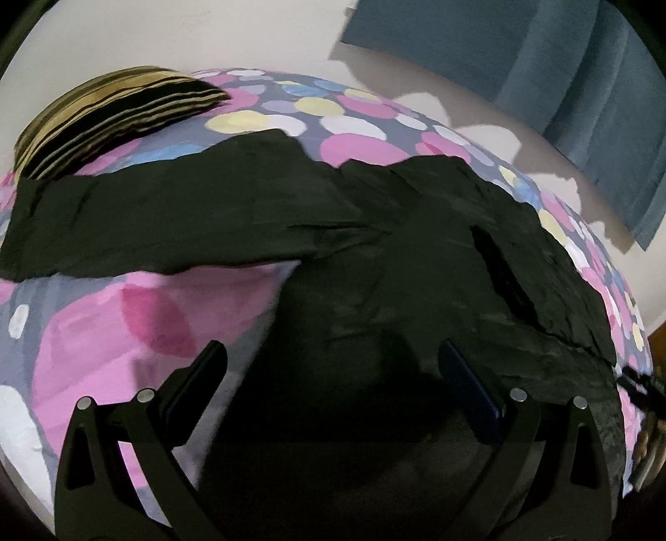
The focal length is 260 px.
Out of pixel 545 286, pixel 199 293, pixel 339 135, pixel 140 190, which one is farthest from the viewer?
pixel 339 135

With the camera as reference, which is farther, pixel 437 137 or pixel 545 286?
pixel 437 137

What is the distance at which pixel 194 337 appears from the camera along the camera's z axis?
14.2 cm

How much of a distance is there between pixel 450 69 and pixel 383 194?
0.55m

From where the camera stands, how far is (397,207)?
254 mm

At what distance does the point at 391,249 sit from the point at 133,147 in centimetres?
37.3

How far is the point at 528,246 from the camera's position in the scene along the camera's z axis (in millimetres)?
302

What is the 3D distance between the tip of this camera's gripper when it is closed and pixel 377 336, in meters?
0.03

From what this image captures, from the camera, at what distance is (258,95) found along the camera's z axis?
0.42 meters

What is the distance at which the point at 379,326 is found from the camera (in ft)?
0.51

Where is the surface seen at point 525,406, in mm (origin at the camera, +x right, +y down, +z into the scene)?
(62, 43, 55)

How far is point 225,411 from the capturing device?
120 mm

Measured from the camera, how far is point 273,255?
17.2cm

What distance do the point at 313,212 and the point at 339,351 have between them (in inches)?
4.14

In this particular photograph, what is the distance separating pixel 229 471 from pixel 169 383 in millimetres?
68

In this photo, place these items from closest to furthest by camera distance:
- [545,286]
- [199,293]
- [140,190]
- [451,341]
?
[451,341] < [199,293] < [140,190] < [545,286]

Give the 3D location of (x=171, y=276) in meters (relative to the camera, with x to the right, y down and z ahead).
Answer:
(-0.118, 0.004, 0.162)

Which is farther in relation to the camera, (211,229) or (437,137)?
(437,137)

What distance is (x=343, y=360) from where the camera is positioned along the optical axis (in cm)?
13.6

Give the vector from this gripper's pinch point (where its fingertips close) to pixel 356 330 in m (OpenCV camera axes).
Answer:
(0.015, 0.001, 0.019)

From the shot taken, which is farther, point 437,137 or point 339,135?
point 437,137

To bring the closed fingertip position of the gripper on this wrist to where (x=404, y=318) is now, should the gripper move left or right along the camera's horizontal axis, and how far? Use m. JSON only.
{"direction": "right", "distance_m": 0.048}

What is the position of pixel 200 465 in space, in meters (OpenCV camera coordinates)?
(-0.073, 0.107, 0.096)

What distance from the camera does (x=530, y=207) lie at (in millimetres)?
352

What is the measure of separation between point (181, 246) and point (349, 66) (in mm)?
763

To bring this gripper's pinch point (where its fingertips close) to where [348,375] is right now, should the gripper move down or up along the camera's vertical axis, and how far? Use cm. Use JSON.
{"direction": "down", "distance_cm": 2.2}

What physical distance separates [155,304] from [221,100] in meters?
0.41
